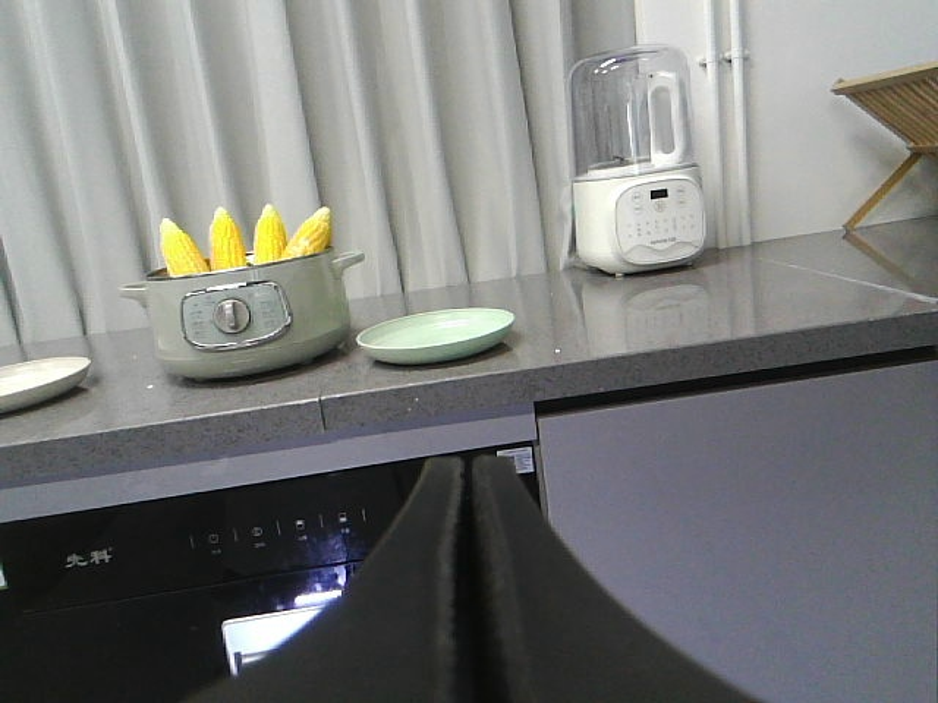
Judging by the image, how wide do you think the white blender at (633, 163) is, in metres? 0.199 metres
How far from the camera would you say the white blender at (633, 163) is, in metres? 1.205 metres
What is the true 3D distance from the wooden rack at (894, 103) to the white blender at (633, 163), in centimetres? 45.1 centimetres
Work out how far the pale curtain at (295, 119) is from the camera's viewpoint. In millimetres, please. 1300 millimetres
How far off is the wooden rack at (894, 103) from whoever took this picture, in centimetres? 121.6 centimetres
